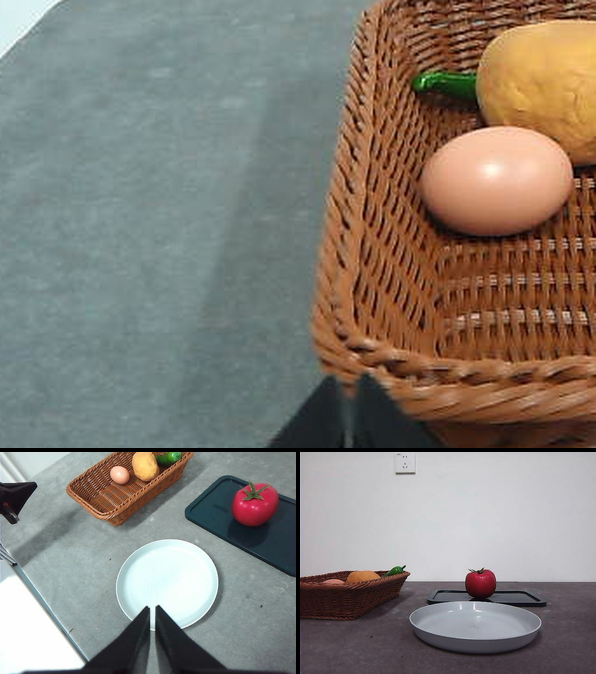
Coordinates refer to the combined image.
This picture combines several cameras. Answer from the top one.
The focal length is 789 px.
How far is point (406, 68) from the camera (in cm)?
40.9
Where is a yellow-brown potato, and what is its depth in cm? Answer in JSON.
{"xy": [590, 89], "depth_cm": 32.1}
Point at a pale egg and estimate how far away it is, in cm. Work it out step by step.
Position in the image: (494, 181)
Edges: (421, 181), (574, 181)
Apparent span = 574 - 421 = 153 px
Physical span ≈ 6.0 cm
Depth = focal length × physical span / apparent span = 789 × 6.0 / 153 = 30.9 cm
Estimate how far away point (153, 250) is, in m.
0.362
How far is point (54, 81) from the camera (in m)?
0.553
